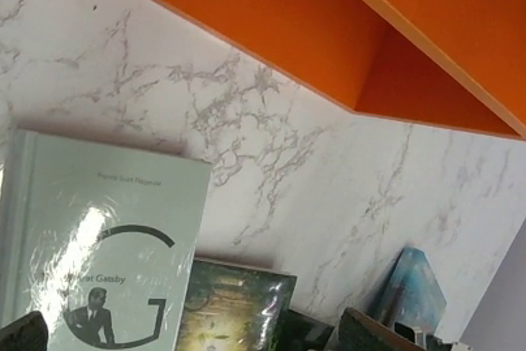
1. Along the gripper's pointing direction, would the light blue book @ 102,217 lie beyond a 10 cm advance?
yep
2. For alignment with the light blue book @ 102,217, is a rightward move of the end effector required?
nope
